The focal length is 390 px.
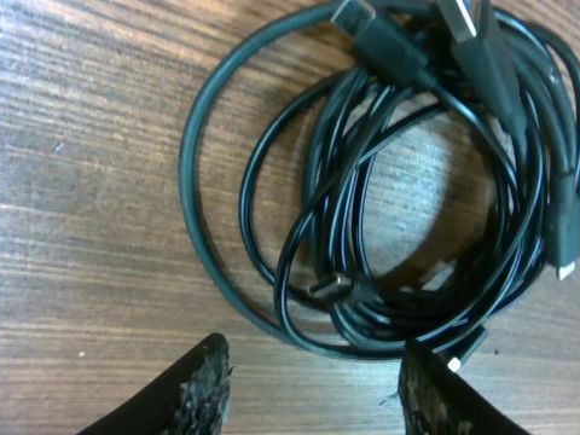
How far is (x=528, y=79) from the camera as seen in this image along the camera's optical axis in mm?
107

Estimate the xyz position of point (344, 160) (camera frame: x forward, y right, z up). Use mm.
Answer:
(107, 15, 16)

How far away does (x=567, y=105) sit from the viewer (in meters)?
0.112

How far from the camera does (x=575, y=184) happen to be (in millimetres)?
116

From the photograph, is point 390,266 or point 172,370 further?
point 390,266

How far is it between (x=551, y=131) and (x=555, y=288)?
96 mm

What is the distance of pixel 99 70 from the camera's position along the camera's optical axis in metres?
0.095

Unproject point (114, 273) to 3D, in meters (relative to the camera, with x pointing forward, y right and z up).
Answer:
(0.115, -0.050, -0.016)

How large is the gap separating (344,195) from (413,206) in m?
0.037

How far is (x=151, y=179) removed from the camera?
0.107 m

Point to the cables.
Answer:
(416, 181)

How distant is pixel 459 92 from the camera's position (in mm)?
108

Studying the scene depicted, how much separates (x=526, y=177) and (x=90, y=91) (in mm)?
126

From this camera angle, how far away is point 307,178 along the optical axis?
113 mm

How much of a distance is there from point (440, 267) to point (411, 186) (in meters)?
0.038

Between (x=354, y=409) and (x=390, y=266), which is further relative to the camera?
(x=354, y=409)

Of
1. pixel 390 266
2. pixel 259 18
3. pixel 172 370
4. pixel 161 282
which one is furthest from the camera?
pixel 390 266

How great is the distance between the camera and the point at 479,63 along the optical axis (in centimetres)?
9.1
